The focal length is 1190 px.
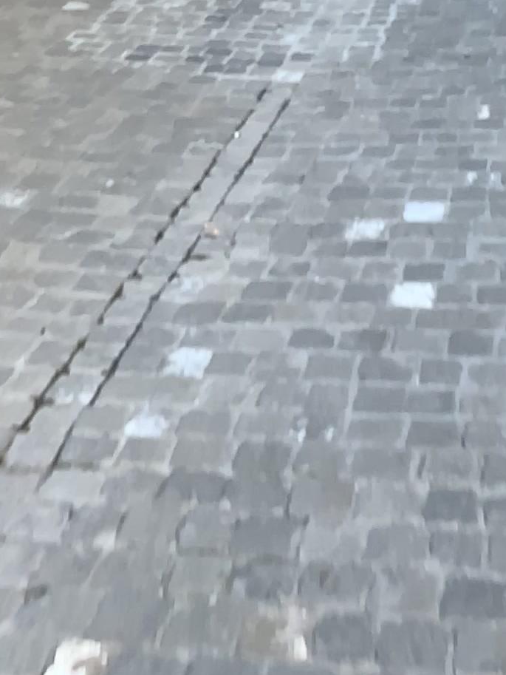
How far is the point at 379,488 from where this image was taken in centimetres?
206

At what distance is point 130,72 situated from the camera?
4.17m

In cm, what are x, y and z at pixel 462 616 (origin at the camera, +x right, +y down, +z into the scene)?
(30, 40, 177)

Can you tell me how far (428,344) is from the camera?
8.02 feet

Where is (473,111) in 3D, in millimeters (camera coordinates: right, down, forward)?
(684, -698, 3610)

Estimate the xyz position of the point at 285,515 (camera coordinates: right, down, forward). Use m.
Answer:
(0.05, 0.29, 2.02)

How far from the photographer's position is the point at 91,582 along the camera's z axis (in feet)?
6.31

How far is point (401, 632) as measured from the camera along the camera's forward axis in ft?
5.77

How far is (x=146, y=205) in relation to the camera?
3182mm

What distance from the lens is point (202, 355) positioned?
98.5 inches

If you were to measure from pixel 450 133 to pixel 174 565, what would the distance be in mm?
1937

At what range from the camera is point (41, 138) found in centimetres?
365

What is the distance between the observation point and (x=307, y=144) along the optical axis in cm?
348
